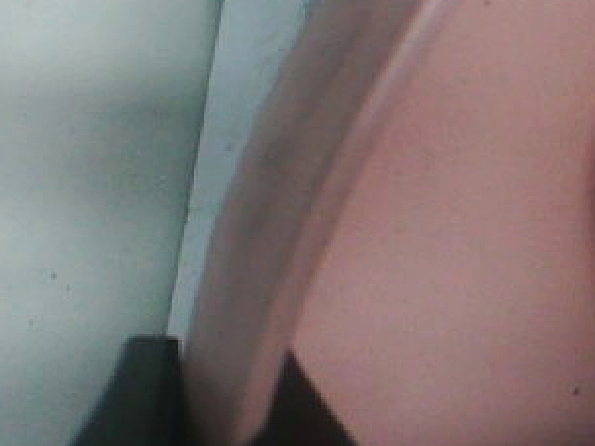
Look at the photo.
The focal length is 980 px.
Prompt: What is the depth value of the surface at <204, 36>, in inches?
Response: 8.5 inches

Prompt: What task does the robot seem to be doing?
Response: Picking up or placing a dish

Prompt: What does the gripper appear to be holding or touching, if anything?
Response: It appears to be gripping the curved rim of a pink, plate-like object.

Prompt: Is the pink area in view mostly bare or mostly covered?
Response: It is mostly bare.

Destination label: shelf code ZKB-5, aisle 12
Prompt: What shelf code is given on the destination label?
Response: The shelf code is ZKB-5.

